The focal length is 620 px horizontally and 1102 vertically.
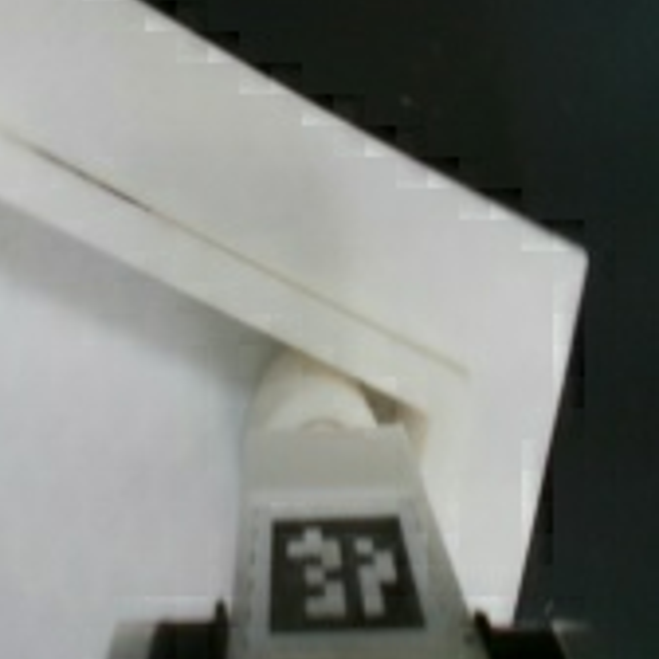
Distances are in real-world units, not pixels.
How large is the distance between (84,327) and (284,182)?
5.8cm

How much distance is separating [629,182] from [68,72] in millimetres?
137

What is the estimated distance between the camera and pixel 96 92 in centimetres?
11.9

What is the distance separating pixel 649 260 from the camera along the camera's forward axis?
169mm

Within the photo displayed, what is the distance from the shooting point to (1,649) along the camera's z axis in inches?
6.11

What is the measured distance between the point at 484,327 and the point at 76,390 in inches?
3.82

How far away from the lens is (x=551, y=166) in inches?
6.38

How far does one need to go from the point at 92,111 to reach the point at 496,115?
0.317 feet

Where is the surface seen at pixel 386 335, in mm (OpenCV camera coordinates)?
(12, 1, 132)

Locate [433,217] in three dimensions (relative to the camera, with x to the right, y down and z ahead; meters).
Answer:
(0.022, -0.013, 0.131)

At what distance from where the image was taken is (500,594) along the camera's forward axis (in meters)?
0.144

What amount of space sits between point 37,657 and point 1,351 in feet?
0.150

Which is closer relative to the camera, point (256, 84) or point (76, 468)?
point (256, 84)

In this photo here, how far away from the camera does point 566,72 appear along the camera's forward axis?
160 millimetres

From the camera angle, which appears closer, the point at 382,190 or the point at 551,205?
the point at 382,190

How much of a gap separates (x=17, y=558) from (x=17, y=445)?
0.055 feet

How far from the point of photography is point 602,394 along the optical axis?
0.171 metres

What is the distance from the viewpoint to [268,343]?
0.155 m

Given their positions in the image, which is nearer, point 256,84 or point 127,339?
point 256,84

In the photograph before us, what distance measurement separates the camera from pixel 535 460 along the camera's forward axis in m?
0.141

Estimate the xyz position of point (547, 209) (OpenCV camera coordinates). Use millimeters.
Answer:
(56, -17, 163)
